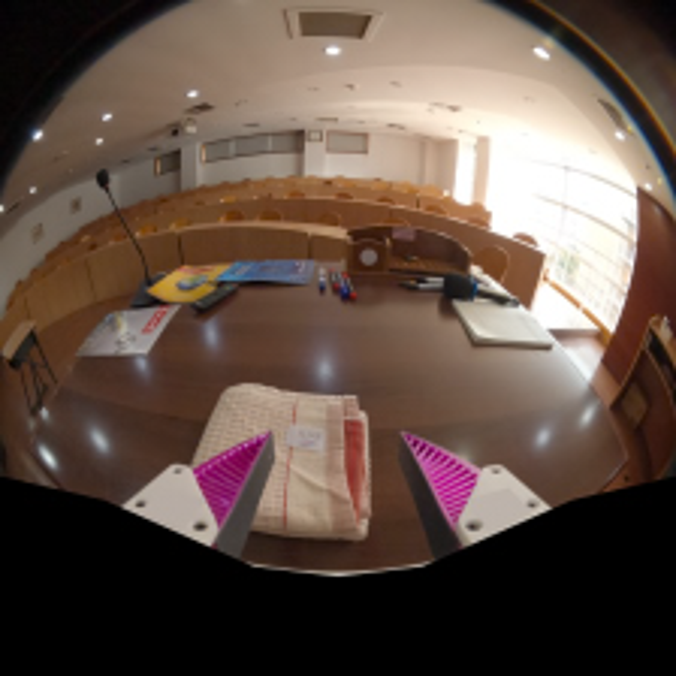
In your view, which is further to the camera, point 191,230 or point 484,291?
point 191,230

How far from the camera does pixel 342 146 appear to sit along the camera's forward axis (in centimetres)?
554.2

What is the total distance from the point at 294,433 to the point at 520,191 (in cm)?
593.3

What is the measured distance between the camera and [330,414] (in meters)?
0.318

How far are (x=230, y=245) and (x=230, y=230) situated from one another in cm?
15.7

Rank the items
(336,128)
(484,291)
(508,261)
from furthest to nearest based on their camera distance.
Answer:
(336,128) → (508,261) → (484,291)

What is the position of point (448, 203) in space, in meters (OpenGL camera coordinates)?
(1.643, 1.997, -3.348)

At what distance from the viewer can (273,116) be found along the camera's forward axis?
3.901m

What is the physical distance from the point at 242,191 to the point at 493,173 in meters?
5.136

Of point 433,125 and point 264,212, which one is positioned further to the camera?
point 433,125

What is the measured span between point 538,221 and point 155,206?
8014 millimetres

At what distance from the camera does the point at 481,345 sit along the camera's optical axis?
0.499 m

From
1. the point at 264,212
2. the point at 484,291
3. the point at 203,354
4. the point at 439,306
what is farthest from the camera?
the point at 264,212

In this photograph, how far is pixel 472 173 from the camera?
4902 mm

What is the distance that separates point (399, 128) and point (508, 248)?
4.770m

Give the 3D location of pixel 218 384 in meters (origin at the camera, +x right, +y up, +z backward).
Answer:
(-0.190, -0.076, -0.385)

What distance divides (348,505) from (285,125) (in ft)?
23.167

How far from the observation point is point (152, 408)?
1.064 feet

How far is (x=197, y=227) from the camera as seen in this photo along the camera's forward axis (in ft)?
7.919

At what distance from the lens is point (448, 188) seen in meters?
5.541

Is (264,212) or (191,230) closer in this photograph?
(191,230)

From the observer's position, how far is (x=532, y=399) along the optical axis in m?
0.365

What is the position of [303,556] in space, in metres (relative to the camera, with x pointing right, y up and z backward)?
(-0.035, -0.217, -0.189)
